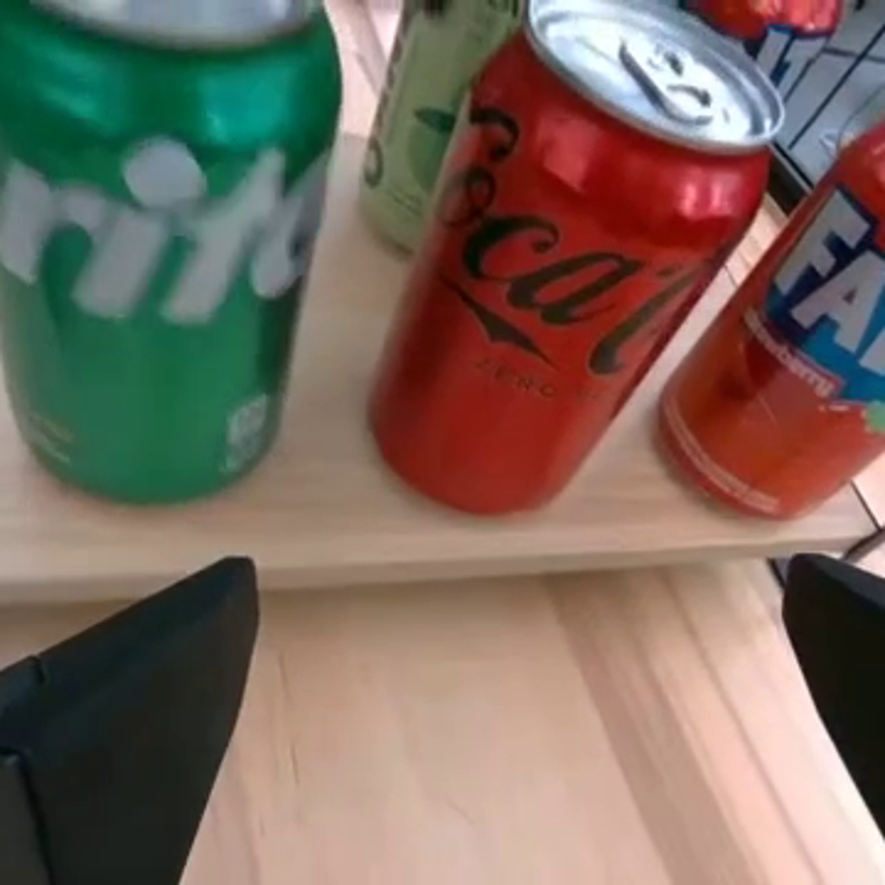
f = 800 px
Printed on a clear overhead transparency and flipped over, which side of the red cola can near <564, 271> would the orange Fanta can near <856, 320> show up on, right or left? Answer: left
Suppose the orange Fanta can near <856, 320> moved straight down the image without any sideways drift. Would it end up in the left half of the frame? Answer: no
